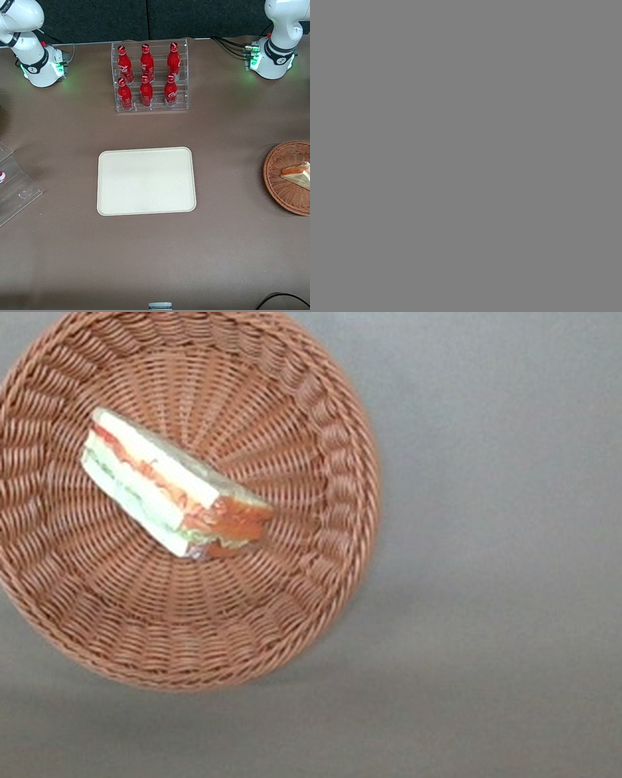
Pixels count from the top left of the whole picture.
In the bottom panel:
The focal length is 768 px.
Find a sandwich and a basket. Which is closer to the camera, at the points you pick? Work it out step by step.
Sandwich: pixel (170, 486), depth ~ 49.8 cm
Basket: pixel (46, 581), depth ~ 59.5 cm
Compare the depths: 49.8 < 59.5
Closer: sandwich
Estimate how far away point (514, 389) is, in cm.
57.7
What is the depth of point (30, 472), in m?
0.586
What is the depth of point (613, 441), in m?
0.581
